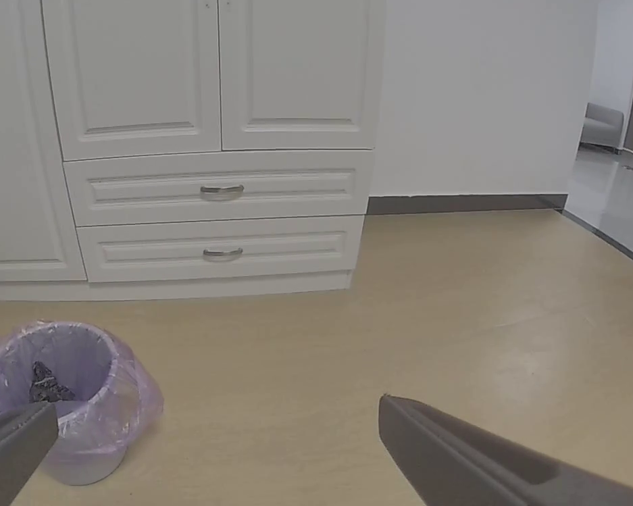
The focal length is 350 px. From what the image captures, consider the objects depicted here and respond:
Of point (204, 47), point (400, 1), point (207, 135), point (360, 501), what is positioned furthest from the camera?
point (400, 1)

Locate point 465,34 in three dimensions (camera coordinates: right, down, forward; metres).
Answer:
(0.706, -0.919, 1.387)

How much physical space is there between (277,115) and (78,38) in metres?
0.497

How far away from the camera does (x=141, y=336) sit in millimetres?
829

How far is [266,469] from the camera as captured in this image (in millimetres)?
598

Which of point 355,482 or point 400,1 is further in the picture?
point 400,1

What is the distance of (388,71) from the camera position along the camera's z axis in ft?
4.491

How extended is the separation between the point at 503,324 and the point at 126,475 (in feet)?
3.569

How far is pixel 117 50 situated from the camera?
1.976 feet

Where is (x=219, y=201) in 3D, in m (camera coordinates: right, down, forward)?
(-0.242, -0.130, 0.856)

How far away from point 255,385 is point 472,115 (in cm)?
152.3

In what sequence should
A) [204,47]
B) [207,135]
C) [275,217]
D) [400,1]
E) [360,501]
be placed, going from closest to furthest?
[360,501], [204,47], [207,135], [275,217], [400,1]

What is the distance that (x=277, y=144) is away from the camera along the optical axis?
0.831m

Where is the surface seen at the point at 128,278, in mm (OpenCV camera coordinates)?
(-523, 79, 890)

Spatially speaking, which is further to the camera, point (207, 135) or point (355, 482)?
point (207, 135)

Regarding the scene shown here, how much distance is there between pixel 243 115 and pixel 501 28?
4.651ft

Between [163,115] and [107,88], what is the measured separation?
145mm

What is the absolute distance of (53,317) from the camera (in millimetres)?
808

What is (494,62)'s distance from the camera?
149.2 cm

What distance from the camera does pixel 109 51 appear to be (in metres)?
0.596

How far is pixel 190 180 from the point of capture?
0.806 m

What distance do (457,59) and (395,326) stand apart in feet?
3.899

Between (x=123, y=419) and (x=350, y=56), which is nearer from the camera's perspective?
(x=123, y=419)
